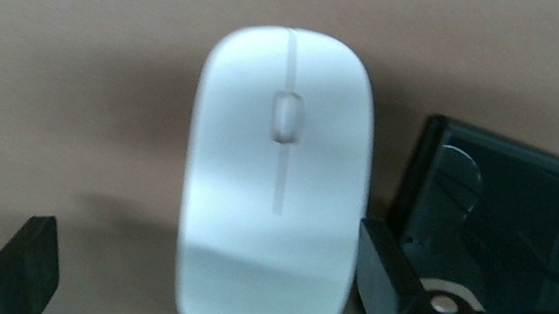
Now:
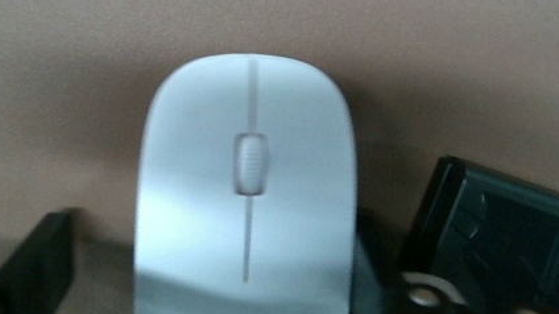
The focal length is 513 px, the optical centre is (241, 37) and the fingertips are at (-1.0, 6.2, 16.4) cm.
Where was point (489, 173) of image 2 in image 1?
[471, 127]
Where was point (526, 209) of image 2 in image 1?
[501, 157]
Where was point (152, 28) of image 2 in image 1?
[183, 8]
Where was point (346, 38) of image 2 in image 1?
[347, 14]
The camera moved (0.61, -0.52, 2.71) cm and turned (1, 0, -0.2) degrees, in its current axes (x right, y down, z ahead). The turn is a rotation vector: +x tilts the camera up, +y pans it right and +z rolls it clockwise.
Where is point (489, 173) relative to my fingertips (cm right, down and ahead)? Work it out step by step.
Match in image 1: (471, 127)
Lens distortion: small
Corrected for the turn = (471, 127) rotated by (-1, 0, 0.2) degrees = (471, 137)
Parallax in y = 137 - 173 = -36 px
Pixels from centre = 137 - 37 = 100 px
Depth = (focal length · move down - pixels from centre · move ahead) / parallax = (513 · (-0.52) - 100 · 2.71) / (-36) = (-266.76 - 271) / (-36) = -537.76 / (-36) = 14.9 cm
Right of the camera = (x - centre x) · depth / focal length = (489 - 241) · 14.9 / 513 = 7.2 cm
Down from the camera = (y - centre y) · depth / focal length = (173 - 37) · 14.9 / 513 = 4.0 cm
Offset = (right, down, depth) - fingertips = (7.2, 4.0, 14.9) - (-1.0, 6.2, 16.4) = (8.2, -2.2, -1.5) cm
Would closing now pinch that exact spot? no
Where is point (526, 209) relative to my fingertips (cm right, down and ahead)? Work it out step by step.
Match in image 1: (501, 157)
Lens distortion: small
Corrected for the turn = (501, 157) rotated by (-1, 0, 0.2) degrees = (502, 167)
Parallax in y = 167 - 209 = -42 px
Pixels from centre = 167 - 37 = 130 px
Depth = (focal length · move down - pixels from centre · move ahead) / parallax = (513 · (-0.52) - 130 · 2.71) / (-42) = (-266.76 - 352.3) / (-42) = -619.06 / (-42) = 14.7 cm
Right of the camera ≈ 8.3 cm
Down from the camera ≈ 5.0 cm
Offset = (right, down, depth) - fingertips = (8.3, 5.0, 14.7) - (-1.0, 6.2, 16.4) = (9.3, -1.2, -1.7) cm
Would closing now pinch that exact spot? no
